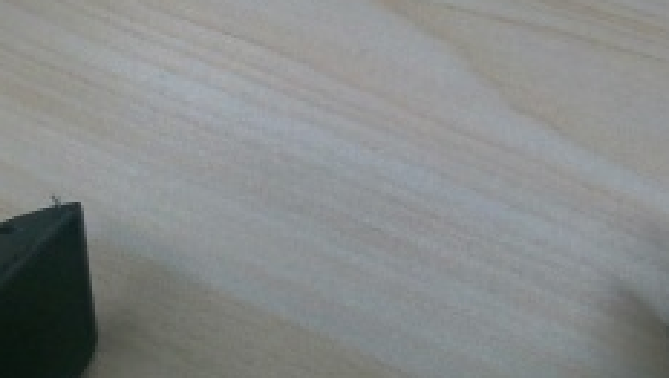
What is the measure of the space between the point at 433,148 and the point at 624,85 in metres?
0.04

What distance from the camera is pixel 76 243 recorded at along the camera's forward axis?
75 mm

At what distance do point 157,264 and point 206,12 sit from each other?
0.06 meters

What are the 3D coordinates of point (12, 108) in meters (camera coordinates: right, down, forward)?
(-0.061, -0.015, 0.118)

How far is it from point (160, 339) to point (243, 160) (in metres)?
0.03

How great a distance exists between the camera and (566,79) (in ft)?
0.40

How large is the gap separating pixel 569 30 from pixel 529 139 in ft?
0.09

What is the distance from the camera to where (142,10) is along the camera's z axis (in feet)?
0.42

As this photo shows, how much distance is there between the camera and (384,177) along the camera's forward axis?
0.11m

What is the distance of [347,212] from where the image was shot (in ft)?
0.35

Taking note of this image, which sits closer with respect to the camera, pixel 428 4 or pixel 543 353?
pixel 543 353

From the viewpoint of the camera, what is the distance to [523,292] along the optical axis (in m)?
0.10

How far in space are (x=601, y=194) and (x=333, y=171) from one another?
47 mm

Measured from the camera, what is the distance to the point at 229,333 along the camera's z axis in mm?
98

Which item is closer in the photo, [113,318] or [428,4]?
[113,318]

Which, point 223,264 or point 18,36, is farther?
point 18,36

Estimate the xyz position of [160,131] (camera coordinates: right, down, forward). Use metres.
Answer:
(-0.032, -0.011, 0.116)

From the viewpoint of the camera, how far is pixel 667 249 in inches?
4.14

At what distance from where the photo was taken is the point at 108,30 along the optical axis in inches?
4.98

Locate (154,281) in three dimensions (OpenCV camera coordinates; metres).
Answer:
(-0.029, 0.015, 0.102)
